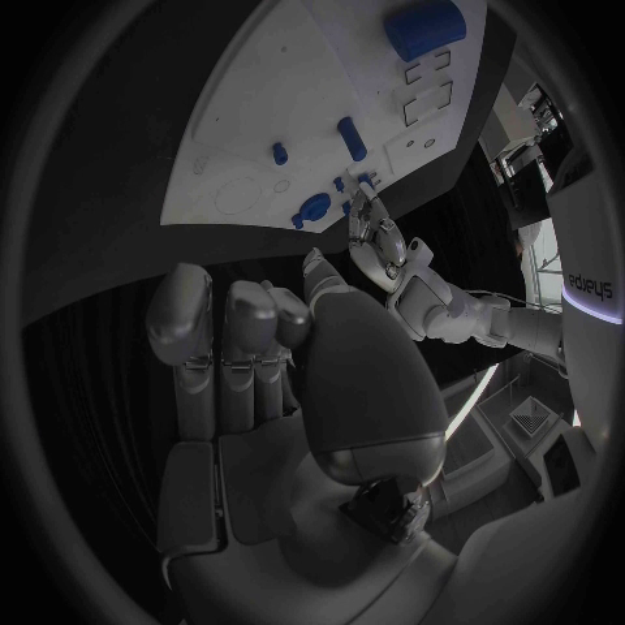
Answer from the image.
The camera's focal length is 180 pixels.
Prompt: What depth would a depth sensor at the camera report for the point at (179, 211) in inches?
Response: 6.2 inches

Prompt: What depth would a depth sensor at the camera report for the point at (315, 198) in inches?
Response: 11.0 inches

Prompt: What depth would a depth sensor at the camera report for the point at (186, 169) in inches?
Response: 4.7 inches

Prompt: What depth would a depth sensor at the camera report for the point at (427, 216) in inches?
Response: 48.5 inches

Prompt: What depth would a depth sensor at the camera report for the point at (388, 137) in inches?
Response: 7.4 inches

